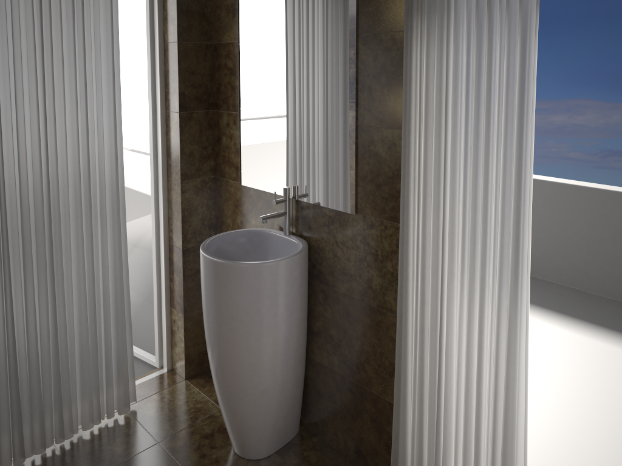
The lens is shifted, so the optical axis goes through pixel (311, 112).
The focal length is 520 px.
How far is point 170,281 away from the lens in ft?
9.32

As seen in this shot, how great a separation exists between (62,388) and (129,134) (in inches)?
49.6

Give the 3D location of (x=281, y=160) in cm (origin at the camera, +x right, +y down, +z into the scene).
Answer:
(-14, 22, 241)

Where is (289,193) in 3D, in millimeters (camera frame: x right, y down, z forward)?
(-96, 362, 2349)

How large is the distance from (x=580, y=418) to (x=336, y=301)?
54.8 inches

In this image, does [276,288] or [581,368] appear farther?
[581,368]

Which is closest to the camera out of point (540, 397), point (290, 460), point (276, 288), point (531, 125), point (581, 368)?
point (531, 125)

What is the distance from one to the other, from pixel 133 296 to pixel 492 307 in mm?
2136

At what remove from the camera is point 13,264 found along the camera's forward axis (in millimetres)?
2146

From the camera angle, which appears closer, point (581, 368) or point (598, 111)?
point (581, 368)

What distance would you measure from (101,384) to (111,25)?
166 centimetres

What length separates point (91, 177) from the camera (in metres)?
2.36

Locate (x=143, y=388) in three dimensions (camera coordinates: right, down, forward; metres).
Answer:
(-0.87, 1.43, 2.72)

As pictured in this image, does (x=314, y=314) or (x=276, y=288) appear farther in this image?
(x=314, y=314)

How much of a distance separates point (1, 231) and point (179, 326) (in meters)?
1.11

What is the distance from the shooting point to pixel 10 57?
210cm

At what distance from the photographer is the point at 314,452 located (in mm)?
2258

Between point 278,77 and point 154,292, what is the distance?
56.2 inches

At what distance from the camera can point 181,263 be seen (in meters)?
2.74

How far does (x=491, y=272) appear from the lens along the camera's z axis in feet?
5.50

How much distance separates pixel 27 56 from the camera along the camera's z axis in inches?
83.7

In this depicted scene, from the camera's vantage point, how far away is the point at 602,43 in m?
14.6

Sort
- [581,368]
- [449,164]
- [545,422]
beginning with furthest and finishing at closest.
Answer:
[581,368]
[545,422]
[449,164]
